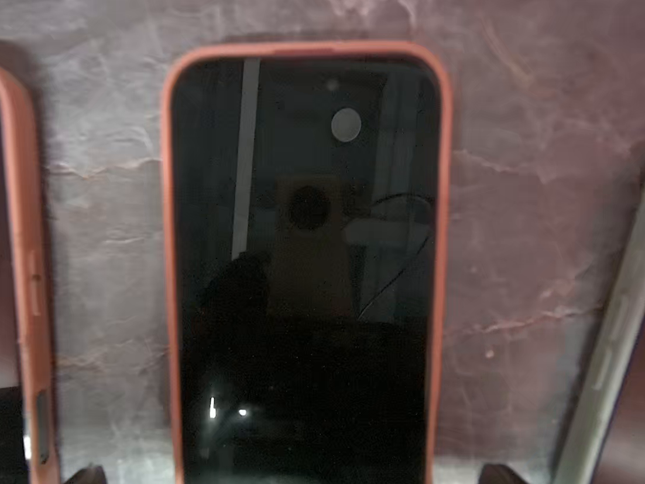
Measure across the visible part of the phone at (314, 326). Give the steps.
Actual span ≈ 7.7 cm
Endpoints: (169, 325), (441, 328)
Span in pixels = √((441 - 169)² + (328 - 325)²) = 272 px
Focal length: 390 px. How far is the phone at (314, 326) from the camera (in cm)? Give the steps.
Distance = focal length · actual span / span in pixels = 390 · 7.7 / 272 = 11.0 cm
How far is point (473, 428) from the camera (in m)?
0.120
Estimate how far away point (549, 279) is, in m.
0.114
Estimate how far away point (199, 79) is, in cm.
10.5
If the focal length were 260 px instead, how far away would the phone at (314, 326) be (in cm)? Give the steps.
Distance = focal length · actual span / span in pixels = 260 · 7.7 / 272 = 7.4 cm
